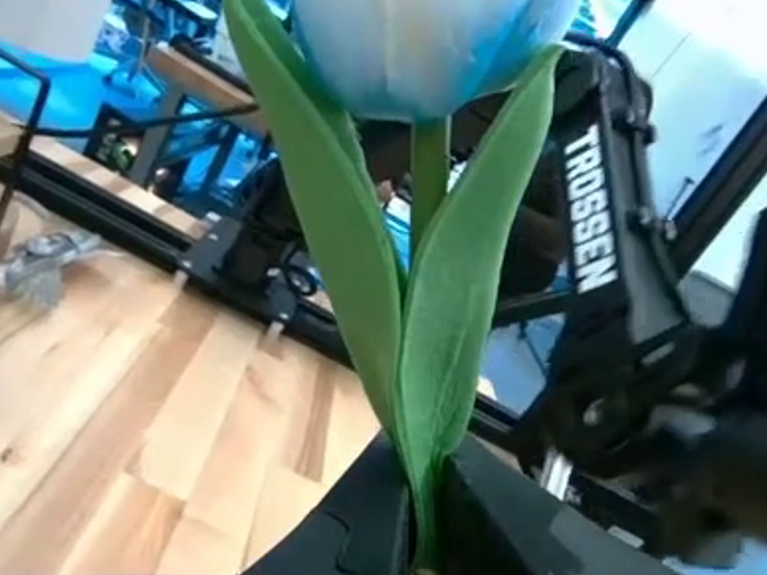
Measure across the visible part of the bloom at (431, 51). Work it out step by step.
Actual size ≈ 3.1 cm
Endpoints: (302, 51), (538, 51)
Size in pixels = 538 − 302 = 236 px
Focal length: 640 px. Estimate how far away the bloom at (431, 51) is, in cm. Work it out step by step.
Depth = focal length × actual size ÷ size in pixels = 640 × 3.1 ÷ 236 = 8.4 cm
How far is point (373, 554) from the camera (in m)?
0.06
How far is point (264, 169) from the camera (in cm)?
62.5
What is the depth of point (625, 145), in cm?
34.2
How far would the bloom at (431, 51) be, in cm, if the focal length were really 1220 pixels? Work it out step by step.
Depth = focal length × actual size ÷ size in pixels = 1220 × 3.1 ÷ 236 = 16.0 cm
